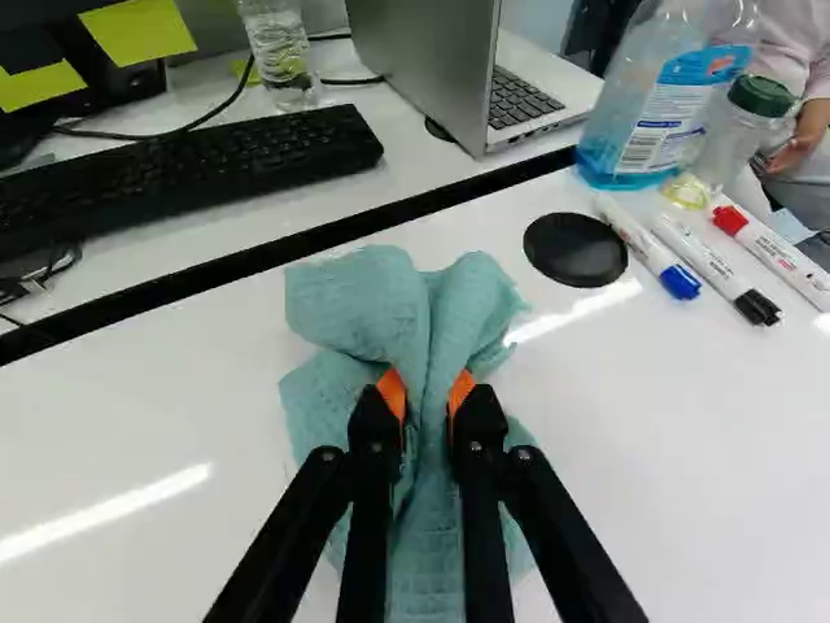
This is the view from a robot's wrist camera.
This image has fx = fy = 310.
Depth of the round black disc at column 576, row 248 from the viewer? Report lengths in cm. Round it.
About 27 cm

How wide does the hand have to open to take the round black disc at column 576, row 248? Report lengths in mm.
About 90 mm

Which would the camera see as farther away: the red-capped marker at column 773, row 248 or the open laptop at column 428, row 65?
The open laptop

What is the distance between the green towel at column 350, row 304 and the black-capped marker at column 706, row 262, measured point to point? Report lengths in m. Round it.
About 0.28 m

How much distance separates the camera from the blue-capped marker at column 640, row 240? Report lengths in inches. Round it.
About 10 in

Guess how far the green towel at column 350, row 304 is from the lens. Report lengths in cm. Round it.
About 18 cm

